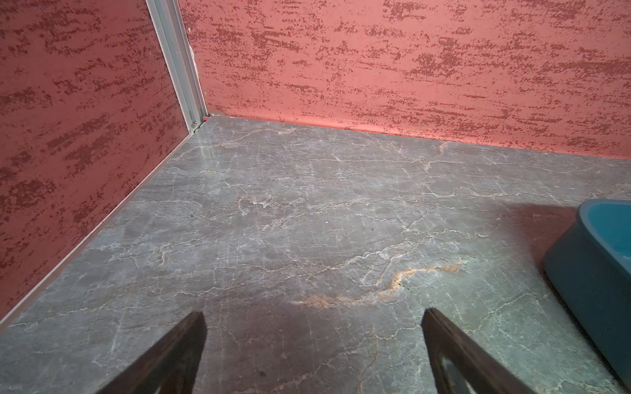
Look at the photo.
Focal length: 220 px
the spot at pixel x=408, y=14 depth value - 32.3 cm.
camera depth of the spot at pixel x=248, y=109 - 45.1 cm.
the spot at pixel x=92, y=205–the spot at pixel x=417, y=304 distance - 39.4 cm.
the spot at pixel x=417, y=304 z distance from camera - 19.6 cm.
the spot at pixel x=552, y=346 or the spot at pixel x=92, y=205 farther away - The spot at pixel x=92, y=205.
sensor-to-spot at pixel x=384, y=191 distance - 29.7 cm.
